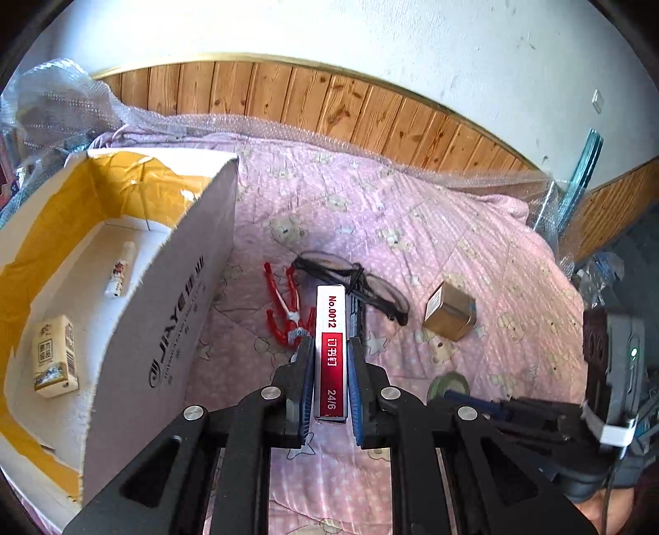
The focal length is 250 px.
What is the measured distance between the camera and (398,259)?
14.27 inches

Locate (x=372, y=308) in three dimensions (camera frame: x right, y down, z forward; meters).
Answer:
(0.049, 0.034, 0.289)

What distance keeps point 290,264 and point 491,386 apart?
29.8cm

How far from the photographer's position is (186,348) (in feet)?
0.551

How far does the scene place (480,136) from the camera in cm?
56.7

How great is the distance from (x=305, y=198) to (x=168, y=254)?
323 mm

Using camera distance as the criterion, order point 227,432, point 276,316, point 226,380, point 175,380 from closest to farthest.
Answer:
point 227,432 → point 175,380 → point 226,380 → point 276,316

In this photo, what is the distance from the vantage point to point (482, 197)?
2.338 feet

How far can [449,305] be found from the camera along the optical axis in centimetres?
26.3

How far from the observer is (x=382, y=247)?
37.2cm

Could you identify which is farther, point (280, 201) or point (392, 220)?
point (392, 220)

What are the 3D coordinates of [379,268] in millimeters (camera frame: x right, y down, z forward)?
(67, -15, 338)

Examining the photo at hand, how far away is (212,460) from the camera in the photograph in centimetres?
6.0

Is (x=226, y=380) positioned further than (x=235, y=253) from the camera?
No

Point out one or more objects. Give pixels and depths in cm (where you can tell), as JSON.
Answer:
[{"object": "beige carton", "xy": [54, 356]}, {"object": "open cardboard box", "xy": [181, 313], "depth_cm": 15.3}, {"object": "small bottle", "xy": [122, 270], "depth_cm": 21.6}]

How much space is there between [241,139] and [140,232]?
1.244 feet

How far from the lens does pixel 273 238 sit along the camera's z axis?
0.326 meters

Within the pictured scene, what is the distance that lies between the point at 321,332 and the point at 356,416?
5.0 centimetres
